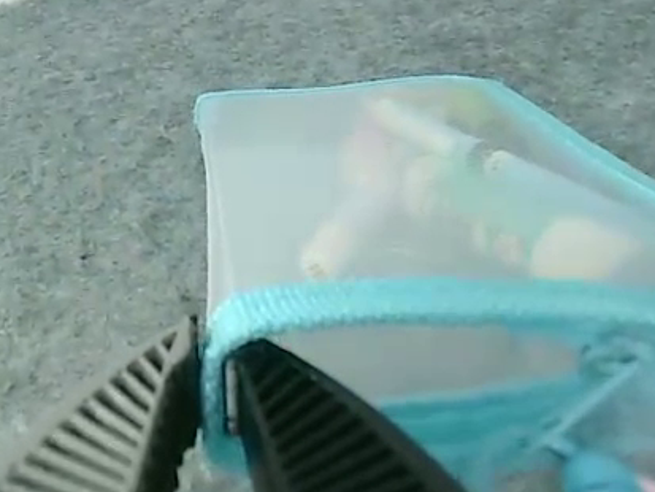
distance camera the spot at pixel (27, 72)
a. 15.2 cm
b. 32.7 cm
b. 32.7 cm
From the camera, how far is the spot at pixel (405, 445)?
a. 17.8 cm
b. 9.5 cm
b. 9.5 cm
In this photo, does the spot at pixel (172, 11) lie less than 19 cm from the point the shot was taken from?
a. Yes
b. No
b. No
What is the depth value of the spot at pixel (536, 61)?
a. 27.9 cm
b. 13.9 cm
a. 27.9 cm
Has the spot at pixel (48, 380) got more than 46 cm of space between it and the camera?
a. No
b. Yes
a. No
